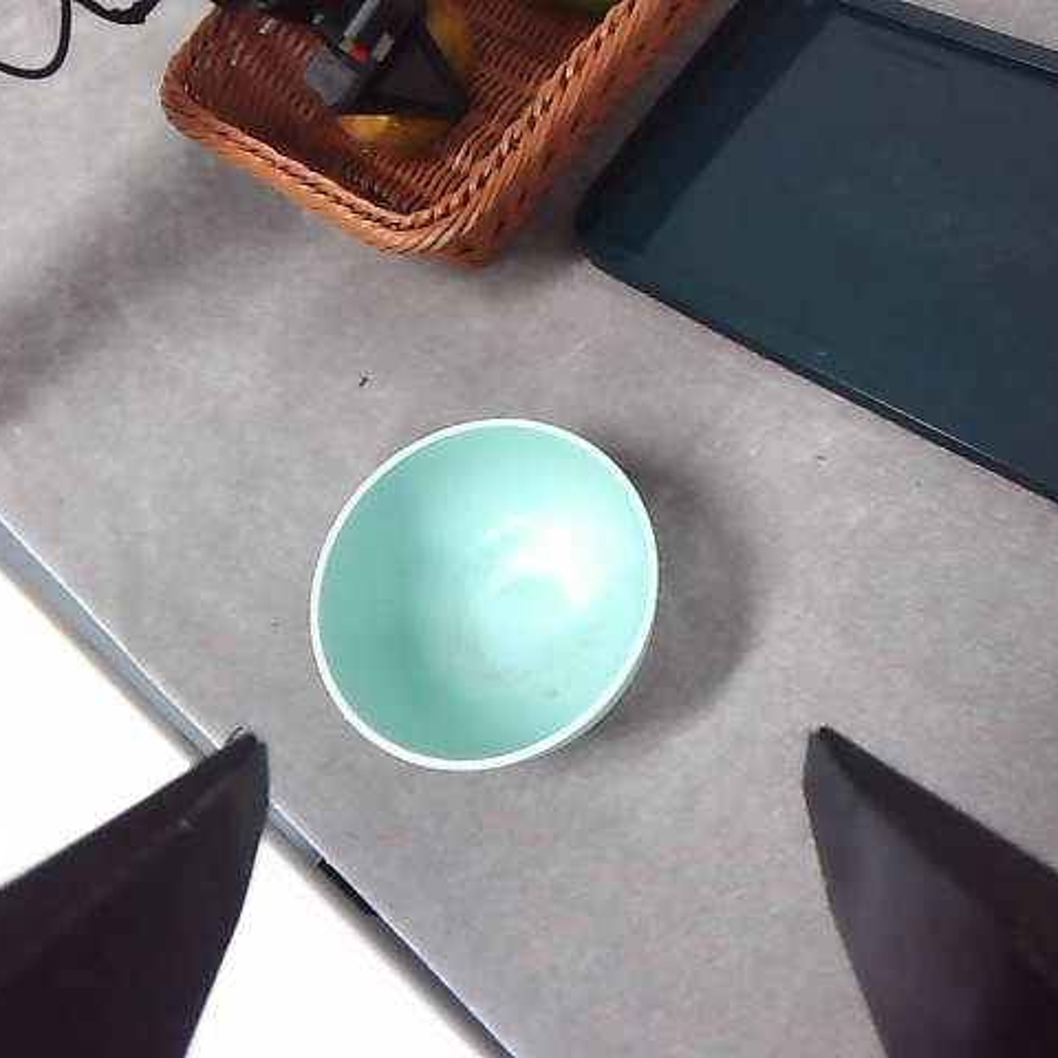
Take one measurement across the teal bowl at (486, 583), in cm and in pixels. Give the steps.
Physical span ≈ 12.0 cm
Edge pixels: (483, 422), (483, 768)
Span in pixels = 768 - 422 = 346 px
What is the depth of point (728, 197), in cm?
41.2
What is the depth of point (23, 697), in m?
0.427
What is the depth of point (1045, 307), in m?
0.357
